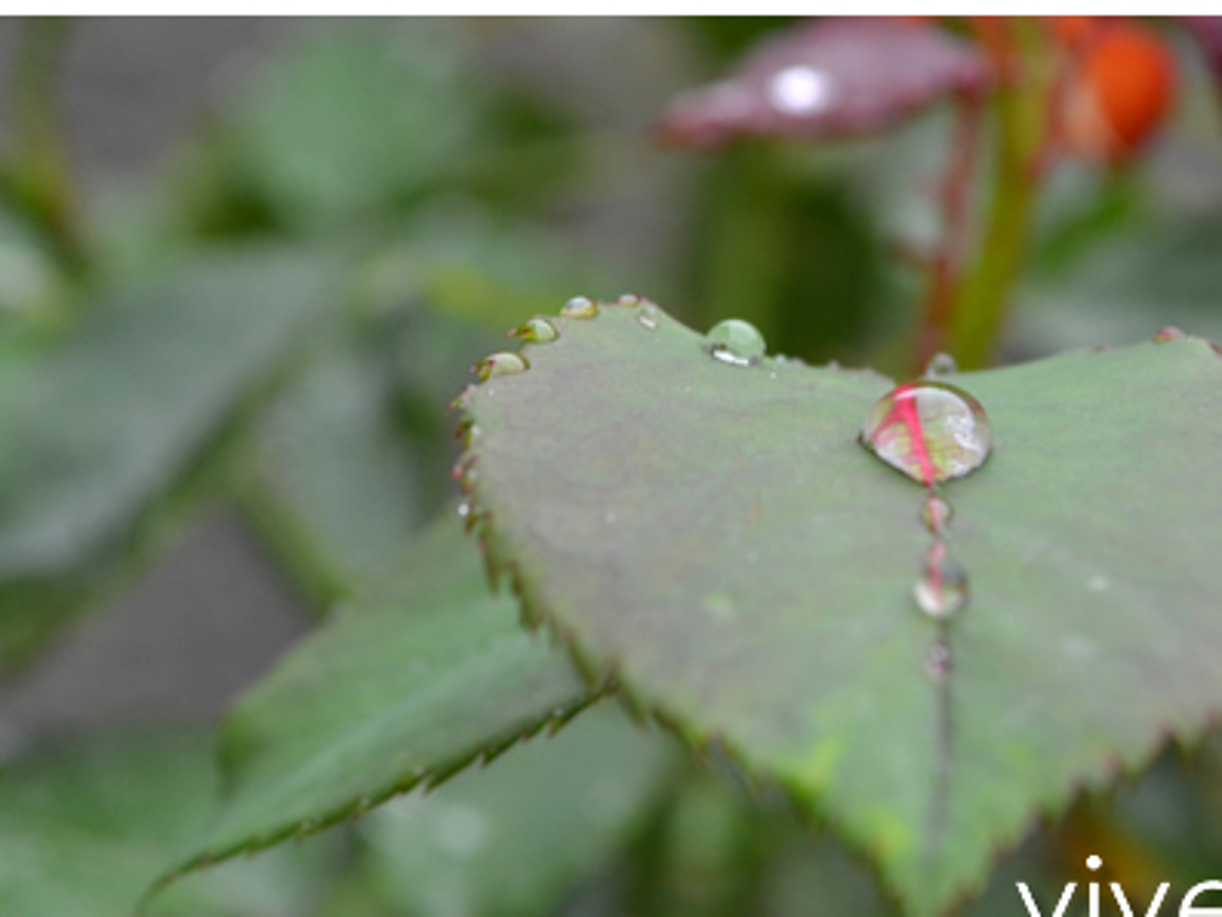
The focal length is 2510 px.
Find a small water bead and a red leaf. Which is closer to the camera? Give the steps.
Small water bead: pixel (928, 432), depth ≈ 10.3 cm
Red leaf: pixel (826, 84), depth ≈ 16.2 cm
Compare the depths: 10.3 < 16.2
Closer to the camera: small water bead
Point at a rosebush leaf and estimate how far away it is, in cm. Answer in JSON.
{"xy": [832, 552], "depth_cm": 9.7}
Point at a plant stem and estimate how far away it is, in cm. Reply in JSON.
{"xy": [1004, 189], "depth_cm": 15.6}
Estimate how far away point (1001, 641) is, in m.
0.095
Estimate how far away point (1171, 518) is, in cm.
9.9
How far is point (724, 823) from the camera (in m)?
0.187
